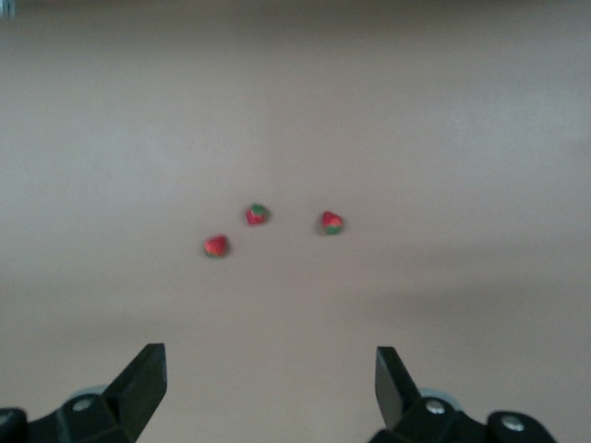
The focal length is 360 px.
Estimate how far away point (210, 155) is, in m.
0.570
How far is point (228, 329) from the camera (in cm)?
60.1
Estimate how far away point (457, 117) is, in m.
0.554
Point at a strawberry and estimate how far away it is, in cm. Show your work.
Location: (216, 245)
Edges: (203, 245), (229, 245)
Apparent size = 229 - 203 = 26 px
True size ≈ 4.1 cm
Depth = focal length * true size / apparent size = 360 * 4.1 / 26 = 56.8 cm
